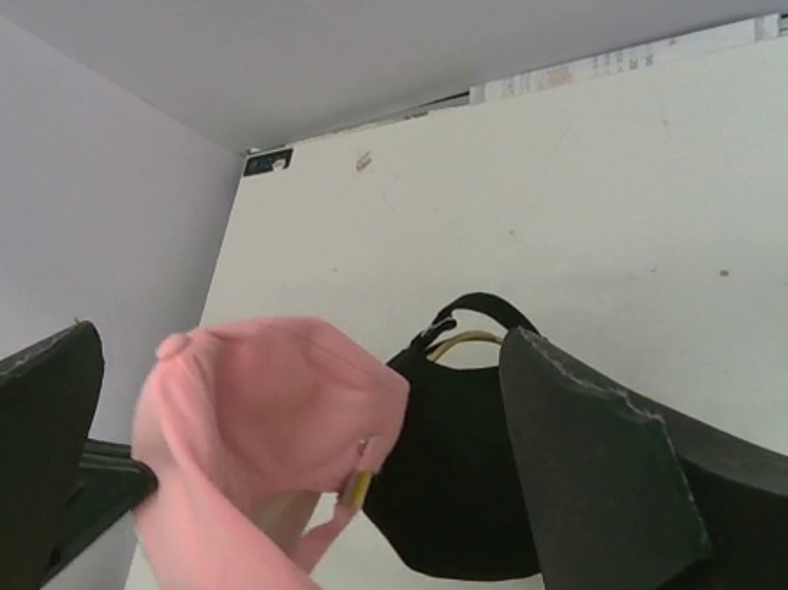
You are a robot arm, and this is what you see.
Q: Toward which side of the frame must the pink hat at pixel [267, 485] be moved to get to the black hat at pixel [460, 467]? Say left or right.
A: right
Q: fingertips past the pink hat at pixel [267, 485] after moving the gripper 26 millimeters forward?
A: no
